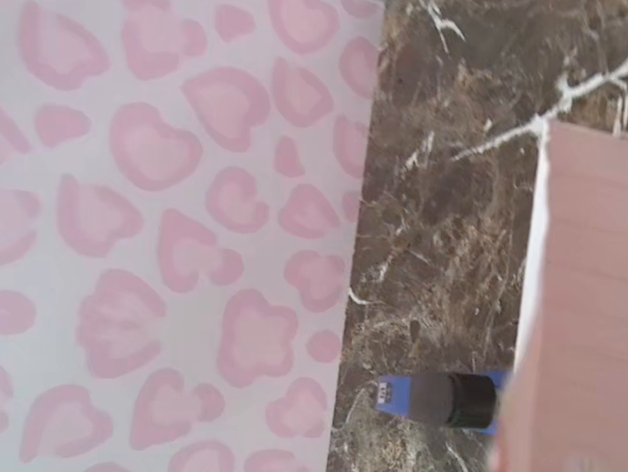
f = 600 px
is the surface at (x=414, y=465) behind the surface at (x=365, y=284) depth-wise no
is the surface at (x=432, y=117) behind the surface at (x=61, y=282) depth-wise no
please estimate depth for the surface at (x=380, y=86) Its depth is about 59.5 centimeters.
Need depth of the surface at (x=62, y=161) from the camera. About 60.1 centimeters from the camera.
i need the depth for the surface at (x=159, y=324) The depth is 61.5 centimeters.
